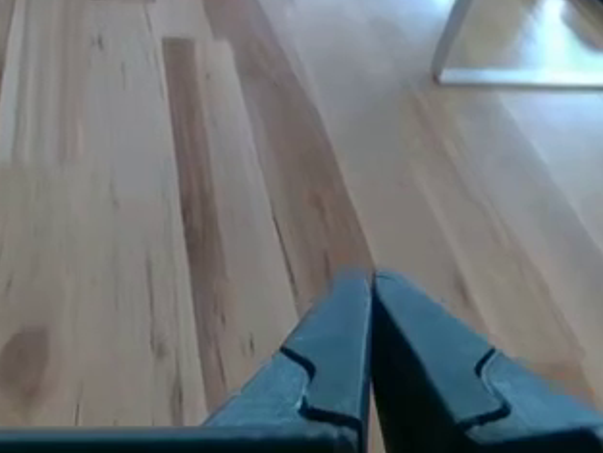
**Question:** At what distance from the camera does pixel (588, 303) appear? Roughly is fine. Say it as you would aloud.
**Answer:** Thirty-one centimetres

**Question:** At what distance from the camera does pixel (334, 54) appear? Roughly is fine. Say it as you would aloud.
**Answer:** Forty-two centimetres

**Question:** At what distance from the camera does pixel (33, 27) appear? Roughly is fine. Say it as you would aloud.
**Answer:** Thirty-seven centimetres

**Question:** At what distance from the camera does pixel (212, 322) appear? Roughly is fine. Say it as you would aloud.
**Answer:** Twenty-six centimetres

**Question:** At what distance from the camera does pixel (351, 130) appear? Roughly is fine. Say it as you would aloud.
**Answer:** Thirty-seven centimetres

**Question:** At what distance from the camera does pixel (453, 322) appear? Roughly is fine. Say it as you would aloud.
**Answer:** Eight centimetres

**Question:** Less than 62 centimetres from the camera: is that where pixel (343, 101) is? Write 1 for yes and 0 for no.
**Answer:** 1

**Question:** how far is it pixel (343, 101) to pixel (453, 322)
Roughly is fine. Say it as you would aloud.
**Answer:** Thirty-one centimetres

